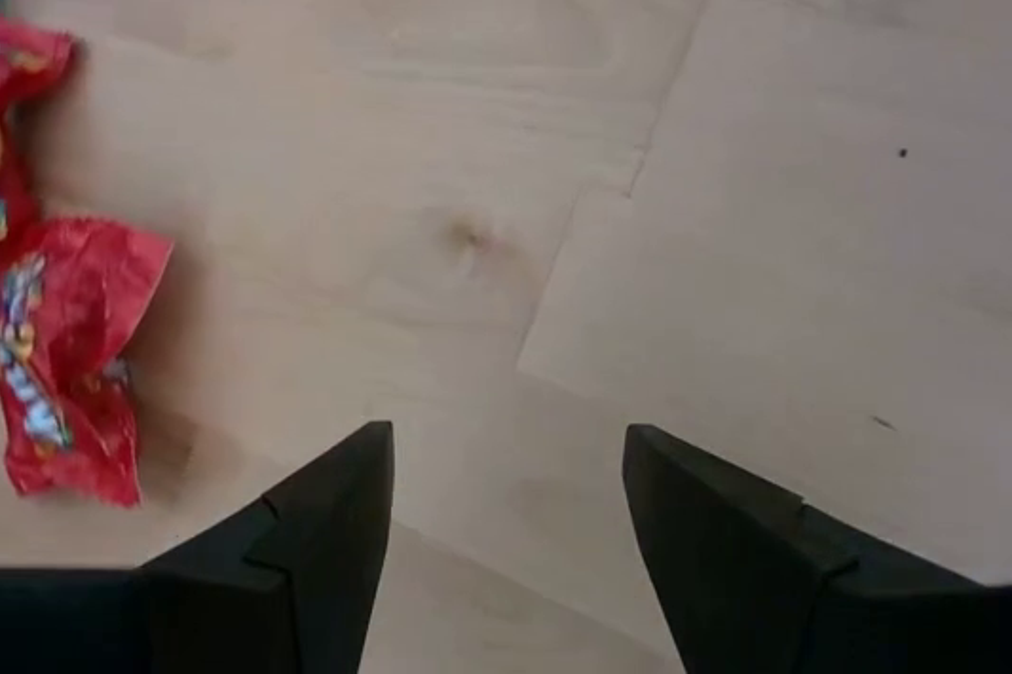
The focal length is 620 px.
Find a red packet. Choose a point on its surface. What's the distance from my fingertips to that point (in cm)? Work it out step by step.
Where the fingertips would meet: at (518, 440), depth ≈ 10.9 cm
Red packet: at (82, 264), depth ≈ 15.9 cm
Forward = object depth - fingertip depth = 15.9 - 10.9 = 5.0 cm
Right of the fingertips ≈ -10.8 cm
Down from the fingertips ≈ -3.7 cm
Total distance = √(forward² + right² + down²) = √(5.0² + (-10.8)² + (-3.7)²) = 12.5 cm
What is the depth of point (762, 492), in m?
0.08
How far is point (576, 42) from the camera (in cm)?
13.6
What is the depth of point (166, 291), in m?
0.17
